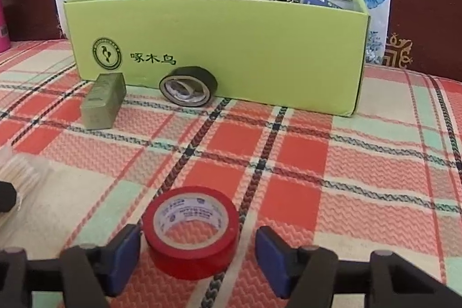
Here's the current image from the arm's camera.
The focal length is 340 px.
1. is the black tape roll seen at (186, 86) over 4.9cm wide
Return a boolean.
false
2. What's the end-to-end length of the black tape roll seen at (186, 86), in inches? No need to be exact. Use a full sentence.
The actual length of the black tape roll seen at (186, 86) is close to 2in.
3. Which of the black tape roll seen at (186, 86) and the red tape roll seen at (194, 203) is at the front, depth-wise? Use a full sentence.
Between the red tape roll seen at (194, 203) and the black tape roll seen at (186, 86), the nearer to the camera turns out to be the red tape roll.
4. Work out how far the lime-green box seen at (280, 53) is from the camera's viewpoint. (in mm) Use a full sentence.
Looking through the camera, the lime-green box seen at (280, 53) is about 249mm away.
